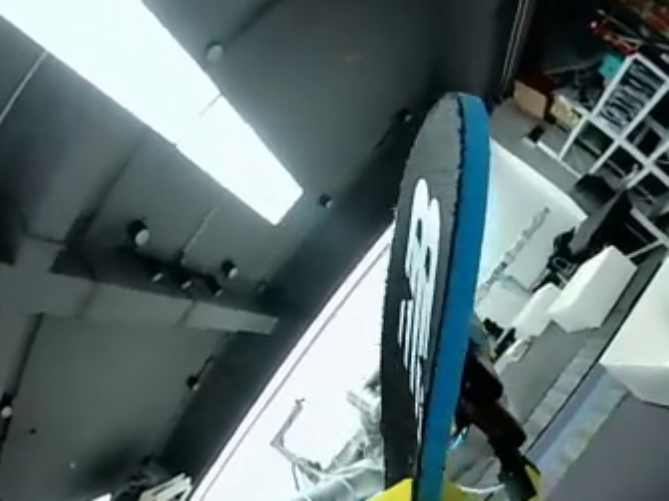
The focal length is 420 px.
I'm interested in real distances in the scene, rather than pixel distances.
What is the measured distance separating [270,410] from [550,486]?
458.6 centimetres

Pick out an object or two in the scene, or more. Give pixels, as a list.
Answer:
- insole (428, 356)

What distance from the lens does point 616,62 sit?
8.523 ft

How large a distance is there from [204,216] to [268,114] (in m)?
1.00

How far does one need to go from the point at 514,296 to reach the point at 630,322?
11.424 ft

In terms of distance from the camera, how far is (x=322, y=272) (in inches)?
204.41

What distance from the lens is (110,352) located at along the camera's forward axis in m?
3.45

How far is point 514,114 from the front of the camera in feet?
16.11

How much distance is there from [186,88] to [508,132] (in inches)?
174.56

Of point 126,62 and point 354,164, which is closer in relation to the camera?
point 126,62

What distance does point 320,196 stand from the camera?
5.04 meters

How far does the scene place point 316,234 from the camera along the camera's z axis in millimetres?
5313

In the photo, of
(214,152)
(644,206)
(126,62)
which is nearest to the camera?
(126,62)

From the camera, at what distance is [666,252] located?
2.95 meters

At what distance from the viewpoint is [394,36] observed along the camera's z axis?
12.630ft

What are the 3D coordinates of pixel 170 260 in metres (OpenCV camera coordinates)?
(-1.443, 0.036, 3.498)

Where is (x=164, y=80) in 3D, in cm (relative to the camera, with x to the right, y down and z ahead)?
(-65.2, -64.3, 138.9)

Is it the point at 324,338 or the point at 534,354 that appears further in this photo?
the point at 324,338
